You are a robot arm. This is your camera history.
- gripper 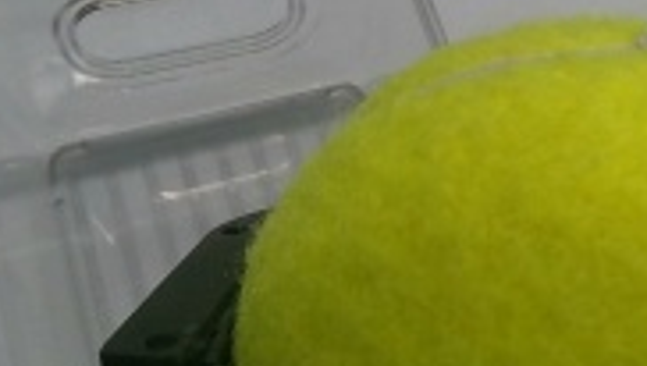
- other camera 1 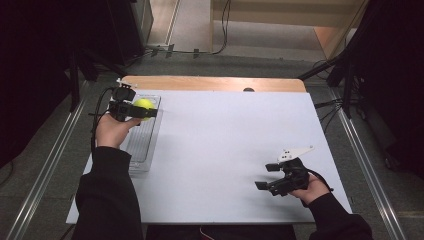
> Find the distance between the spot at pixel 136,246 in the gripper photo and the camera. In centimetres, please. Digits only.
22.7
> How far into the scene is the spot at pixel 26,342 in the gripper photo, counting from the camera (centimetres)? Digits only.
21.7
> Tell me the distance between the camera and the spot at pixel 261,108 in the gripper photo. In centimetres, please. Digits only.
24.4
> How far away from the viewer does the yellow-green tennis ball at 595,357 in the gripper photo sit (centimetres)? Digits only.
5.3
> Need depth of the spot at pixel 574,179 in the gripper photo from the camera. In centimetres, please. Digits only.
5.6
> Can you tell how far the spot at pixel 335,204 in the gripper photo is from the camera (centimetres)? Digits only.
6.5
